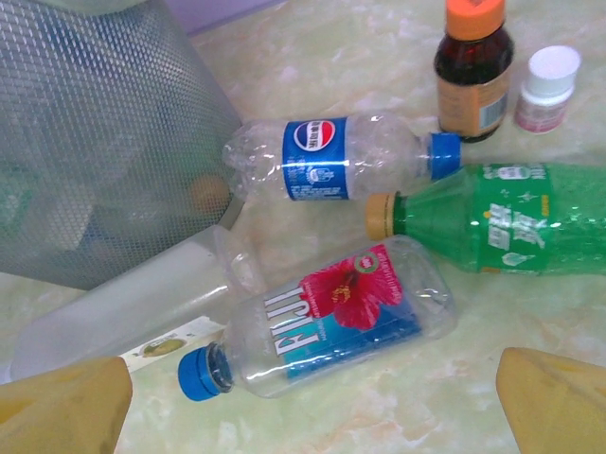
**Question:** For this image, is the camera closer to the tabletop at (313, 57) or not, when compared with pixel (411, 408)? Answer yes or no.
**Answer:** No

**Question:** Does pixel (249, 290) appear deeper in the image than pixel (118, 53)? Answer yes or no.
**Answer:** Yes

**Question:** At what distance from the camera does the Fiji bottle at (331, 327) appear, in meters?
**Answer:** Somewhere near 0.191m.

